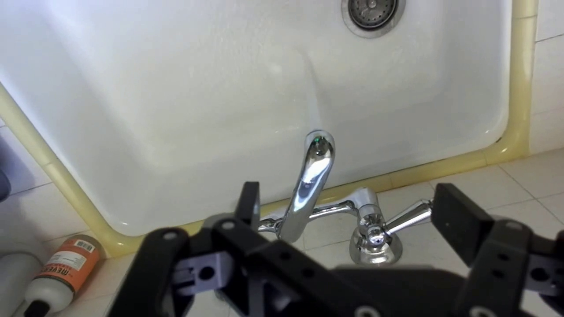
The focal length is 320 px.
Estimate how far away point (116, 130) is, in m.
0.674
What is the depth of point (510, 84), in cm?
48.1
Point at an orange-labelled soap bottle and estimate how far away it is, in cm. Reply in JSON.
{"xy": [68, 264], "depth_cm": 55.2}
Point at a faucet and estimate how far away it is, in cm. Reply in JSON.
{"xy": [367, 203], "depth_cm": 38.8}
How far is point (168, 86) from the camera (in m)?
0.650
